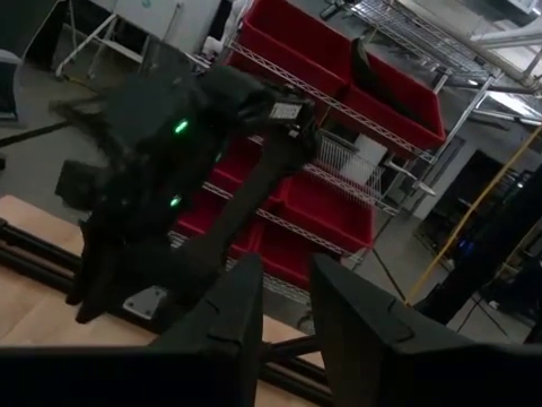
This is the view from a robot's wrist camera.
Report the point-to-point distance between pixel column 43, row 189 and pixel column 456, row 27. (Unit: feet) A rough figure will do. 14 ft
